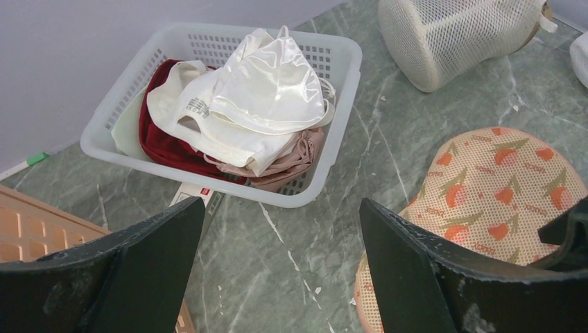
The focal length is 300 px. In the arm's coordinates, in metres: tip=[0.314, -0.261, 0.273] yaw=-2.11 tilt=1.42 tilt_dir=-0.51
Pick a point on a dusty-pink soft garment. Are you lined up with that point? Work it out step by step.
Dusty-pink soft garment: pixel (288, 166)
Where the gripper would land, going straight down: (318, 287)
Gap right in the picture ≈ -0.031 m
Gap up in the picture ≈ 0.139 m
Picture right, in the arm's axes = (cos(yaw), sin(yaw)) = (cos(-2.11), sin(-2.11)) = (-0.513, -0.858)
Picture up, in the arm's axes = (-sin(yaw), cos(yaw)) = (0.858, -0.513)
Move = gap right × picture right + gap up × picture up = -0.031 × (-0.513, -0.858) + 0.139 × (0.858, -0.513) = (0.135, -0.045) m
Target = tip + move = (0.314, -0.261) + (0.135, -0.045) = (0.449, -0.306) m
Distance to move = √(0.135² + (-0.045)²) = 0.142 m
Lined up (within 0.02 m)? 0.142 ≥ 0.02, so no
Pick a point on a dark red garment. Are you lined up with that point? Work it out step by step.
Dark red garment: pixel (168, 150)
Where the gripper would land, going straight down: (318, 287)
Gap right in the picture ≈ -0.218 m
Gap up in the picture ≈ 0.187 m
Picture right, in the arm's axes = (cos(yaw), sin(yaw)) = (cos(-2.11), sin(-2.11)) = (-0.513, -0.858)
Picture up, in the arm's axes = (-sin(yaw), cos(yaw)) = (0.858, -0.513)
Move = gap right × picture right + gap up × picture up = -0.218 × (-0.513, -0.858) + 0.187 × (0.858, -0.513) = (0.272, 0.091) m
Target = tip + move = (0.314, -0.261) + (0.272, 0.091) = (0.586, -0.170) m
Distance to move = √(0.272² + 0.091²) = 0.287 m
Lined up (within 0.02 m)? 0.287 ≥ 0.02, so no
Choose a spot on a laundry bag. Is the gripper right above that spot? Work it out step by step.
Laundry bag: pixel (444, 35)
Where the gripper would land, going straight down: (318, 287)
Gap right in the picture ≈ 0.177 m
Gap up in the picture ≈ 0.278 m
Picture right, in the arm's axes = (cos(yaw), sin(yaw)) = (cos(-2.11), sin(-2.11)) = (-0.513, -0.858)
Picture up, in the arm's axes = (-sin(yaw), cos(yaw)) = (0.858, -0.513)
Move = gap right × picture right + gap up × picture up = 0.177 × (-0.513, -0.858) + 0.278 × (0.858, -0.513) = (0.148, -0.294) m
Target = tip + move = (0.314, -0.261) + (0.148, -0.294) = (0.462, -0.555) m
Distance to move = √(0.148² + (-0.294)²) = 0.329 m
Lined up (within 0.02 m)? 0.329 ≥ 0.02, so no
